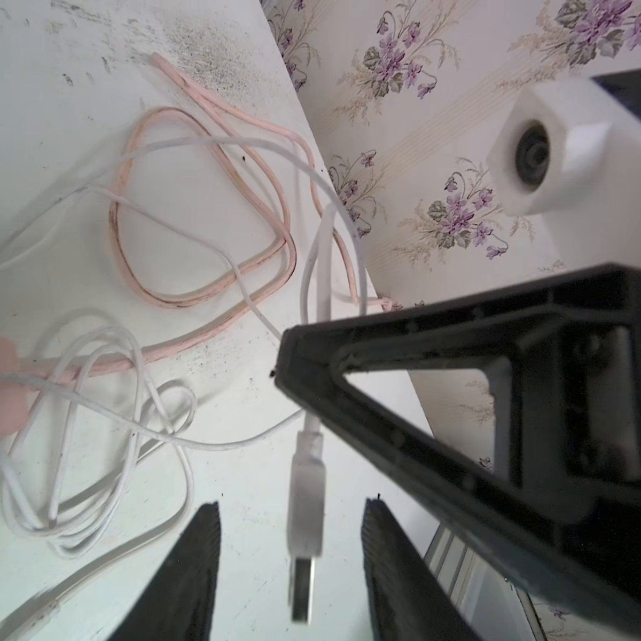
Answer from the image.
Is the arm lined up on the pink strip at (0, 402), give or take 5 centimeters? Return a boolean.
false
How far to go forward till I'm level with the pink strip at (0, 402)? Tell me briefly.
Around 6.7 centimeters to go.
